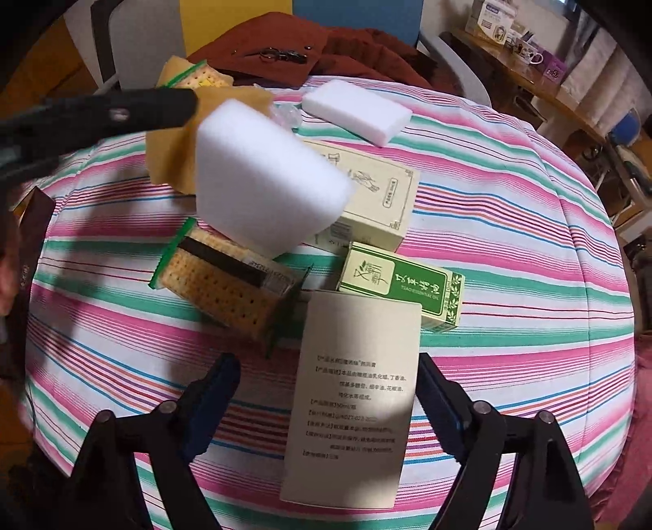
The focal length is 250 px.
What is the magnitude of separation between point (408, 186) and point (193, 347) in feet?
0.543

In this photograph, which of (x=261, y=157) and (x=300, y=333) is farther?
(x=300, y=333)

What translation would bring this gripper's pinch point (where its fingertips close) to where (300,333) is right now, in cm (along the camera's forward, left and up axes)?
(2.2, 1.6, 0.8)

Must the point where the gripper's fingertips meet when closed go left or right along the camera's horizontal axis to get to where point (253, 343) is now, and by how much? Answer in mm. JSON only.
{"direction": "left", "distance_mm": 45}

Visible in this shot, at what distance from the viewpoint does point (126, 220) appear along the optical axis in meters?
0.177

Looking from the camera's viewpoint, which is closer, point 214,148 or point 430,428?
point 214,148

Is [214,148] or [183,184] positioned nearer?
[214,148]

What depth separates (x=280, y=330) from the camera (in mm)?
148

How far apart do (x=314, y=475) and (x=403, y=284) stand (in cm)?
10.2

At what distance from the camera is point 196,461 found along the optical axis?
0.119 metres

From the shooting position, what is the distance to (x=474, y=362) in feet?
0.472

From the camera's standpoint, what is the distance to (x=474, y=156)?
7.93 inches

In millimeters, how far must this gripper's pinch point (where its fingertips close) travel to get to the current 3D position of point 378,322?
42

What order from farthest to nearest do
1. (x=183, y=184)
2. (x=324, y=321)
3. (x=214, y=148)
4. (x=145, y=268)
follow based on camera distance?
(x=145, y=268) > (x=183, y=184) > (x=324, y=321) > (x=214, y=148)

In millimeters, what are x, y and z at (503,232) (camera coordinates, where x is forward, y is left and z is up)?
(175, -156, 47)

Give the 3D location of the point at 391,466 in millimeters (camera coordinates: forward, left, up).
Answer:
(80, -27, -73)

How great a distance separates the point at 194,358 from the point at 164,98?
148 millimetres

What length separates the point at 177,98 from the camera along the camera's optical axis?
6.6 centimetres

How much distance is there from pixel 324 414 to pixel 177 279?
0.123 metres

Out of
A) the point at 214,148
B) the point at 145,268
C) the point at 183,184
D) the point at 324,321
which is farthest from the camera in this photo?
the point at 145,268

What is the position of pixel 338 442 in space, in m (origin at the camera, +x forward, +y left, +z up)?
(0.084, -0.005, -0.061)

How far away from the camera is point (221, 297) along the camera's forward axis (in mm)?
140

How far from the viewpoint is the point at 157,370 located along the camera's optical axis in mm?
139

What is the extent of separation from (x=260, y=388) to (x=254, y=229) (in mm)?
92

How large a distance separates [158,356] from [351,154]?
0.603 feet

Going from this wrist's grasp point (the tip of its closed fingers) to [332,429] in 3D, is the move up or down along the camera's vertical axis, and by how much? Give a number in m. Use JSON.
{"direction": "down", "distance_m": 0.019}

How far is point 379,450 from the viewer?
0.272 ft
